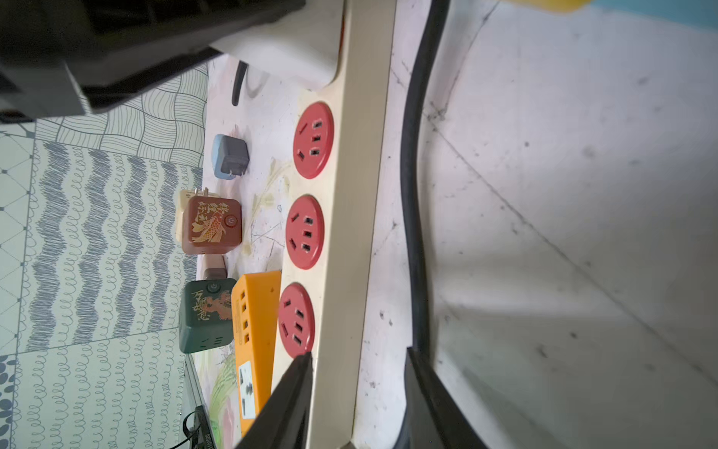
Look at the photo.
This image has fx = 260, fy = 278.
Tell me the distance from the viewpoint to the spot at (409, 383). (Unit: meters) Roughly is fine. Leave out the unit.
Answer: 0.08
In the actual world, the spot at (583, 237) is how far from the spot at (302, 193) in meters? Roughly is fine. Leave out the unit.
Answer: 0.12
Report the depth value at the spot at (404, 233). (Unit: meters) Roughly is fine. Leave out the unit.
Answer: 0.12
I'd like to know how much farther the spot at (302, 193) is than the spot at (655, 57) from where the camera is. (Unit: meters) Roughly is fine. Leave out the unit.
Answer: 0.08
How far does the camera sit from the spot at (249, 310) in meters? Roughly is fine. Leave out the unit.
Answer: 0.19
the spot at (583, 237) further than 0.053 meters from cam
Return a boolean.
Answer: True
